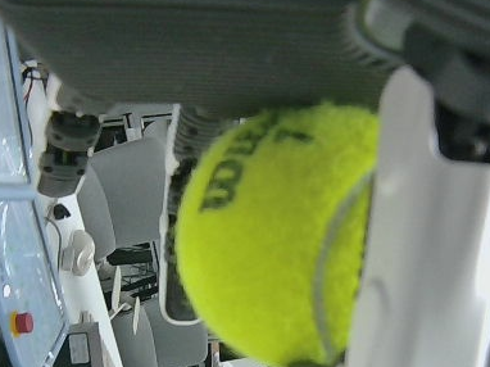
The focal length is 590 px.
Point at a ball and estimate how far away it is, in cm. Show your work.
Position in the image: (272, 216)
Endpoints: (254, 357), (286, 110)
Span in the image = √((286 - 254)² + (357 - 110)²) = 249 px
True span ≈ 4.8 cm
Depth = focal length × true span / span in the image = 590 × 4.8 / 249 = 11.4 cm
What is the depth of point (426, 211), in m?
0.076
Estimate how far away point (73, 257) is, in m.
1.191
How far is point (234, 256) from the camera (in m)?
0.111
